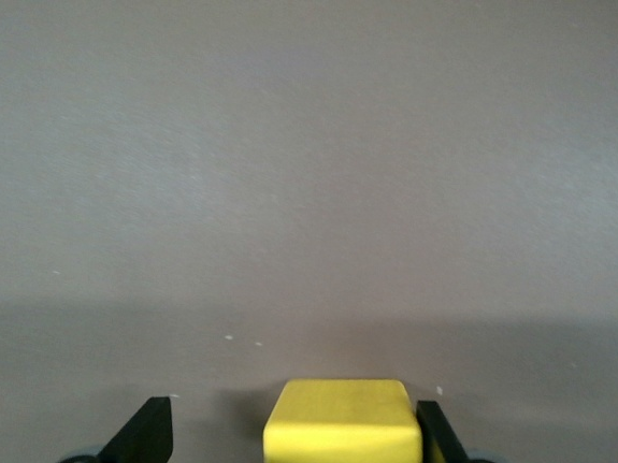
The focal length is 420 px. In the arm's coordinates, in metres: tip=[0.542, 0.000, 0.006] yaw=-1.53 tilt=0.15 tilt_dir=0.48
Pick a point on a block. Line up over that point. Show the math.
Block: at (342, 440)
Where the gripper would land: (297, 410)
Error right in the image ≈ 0.018 m
Error up in the image ≈ 0.004 m
Image right, in the arm's axes = (cos(yaw), sin(yaw)) = (cos(-1.53), sin(-1.53)) = (0.041, -0.999)
Image up, in the arm's axes = (-sin(yaw), cos(yaw)) = (0.999, 0.041)
Move = error right × image right + error up × image up = 0.018 × (0.041, -0.999) + 0.004 × (0.999, 0.041) = (0.005, -0.018) m
Goal = tip + move = (0.542, 0.000) + (0.005, -0.018) = (0.547, -0.018) m
Distance to move = √(0.005² + (-0.018)²) = 0.019 m
Lined up before the move (within 0.02 m)? 0.019 < 0.02, so yes
